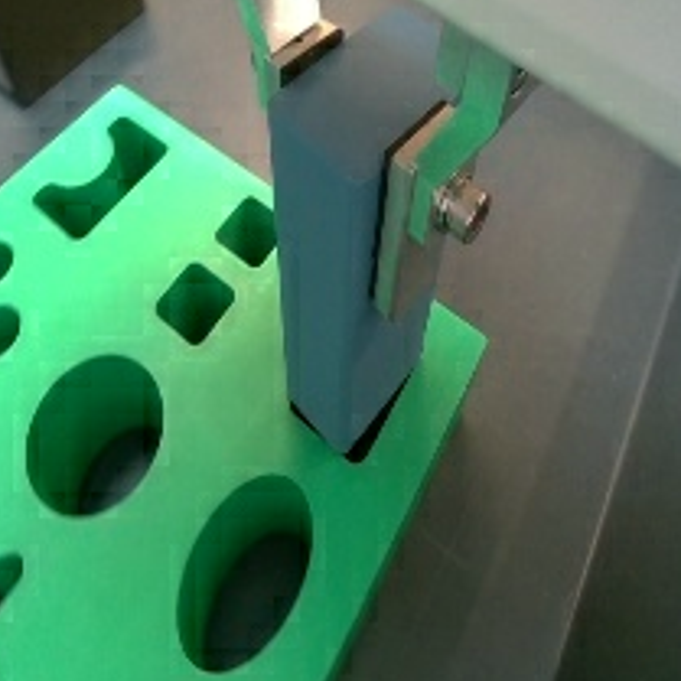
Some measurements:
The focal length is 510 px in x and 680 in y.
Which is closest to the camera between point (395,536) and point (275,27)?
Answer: point (275,27)
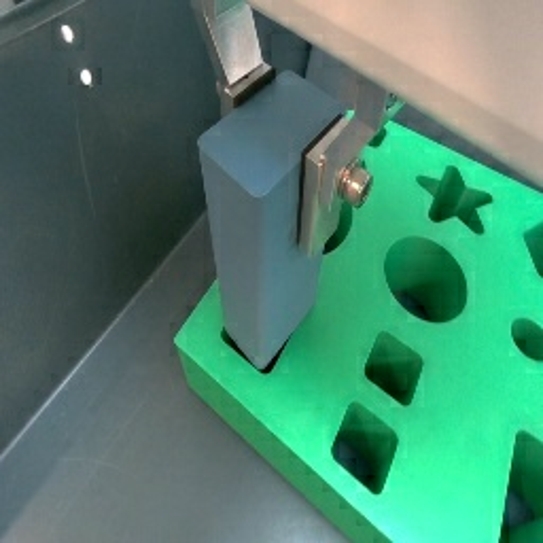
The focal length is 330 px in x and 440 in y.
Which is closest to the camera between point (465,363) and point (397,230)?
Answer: point (465,363)
